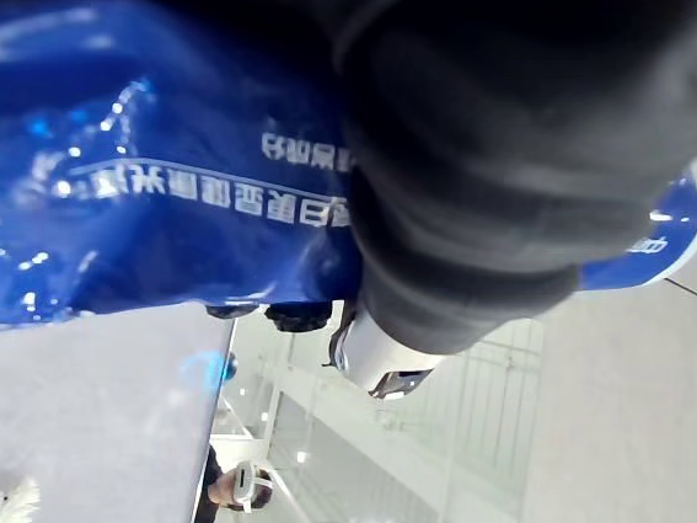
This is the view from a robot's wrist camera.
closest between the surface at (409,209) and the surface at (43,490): The surface at (409,209).
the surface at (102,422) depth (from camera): 36.4 cm.
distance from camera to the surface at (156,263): 7.9 cm.
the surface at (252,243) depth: 7.8 cm.
